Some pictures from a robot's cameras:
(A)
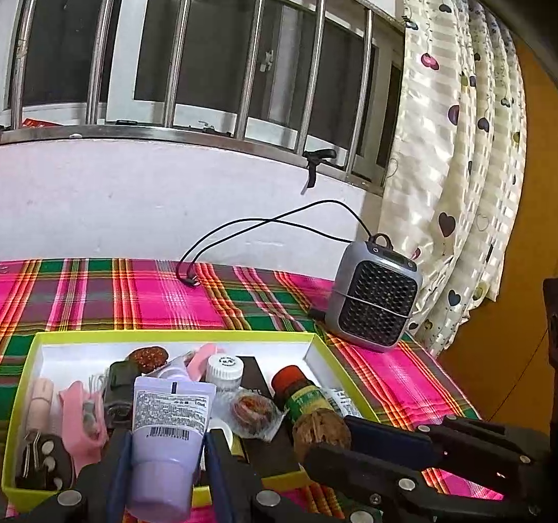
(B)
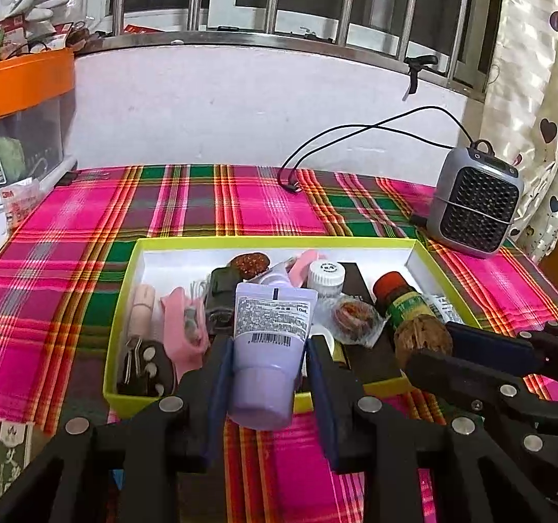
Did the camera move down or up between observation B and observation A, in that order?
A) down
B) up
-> B
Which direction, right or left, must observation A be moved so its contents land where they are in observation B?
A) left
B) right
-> B
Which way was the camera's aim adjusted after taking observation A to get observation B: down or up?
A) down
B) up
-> A
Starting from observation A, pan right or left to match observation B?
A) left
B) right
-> A
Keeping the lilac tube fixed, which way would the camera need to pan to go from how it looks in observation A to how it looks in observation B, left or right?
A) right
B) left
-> B
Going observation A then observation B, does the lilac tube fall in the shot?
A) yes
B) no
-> B
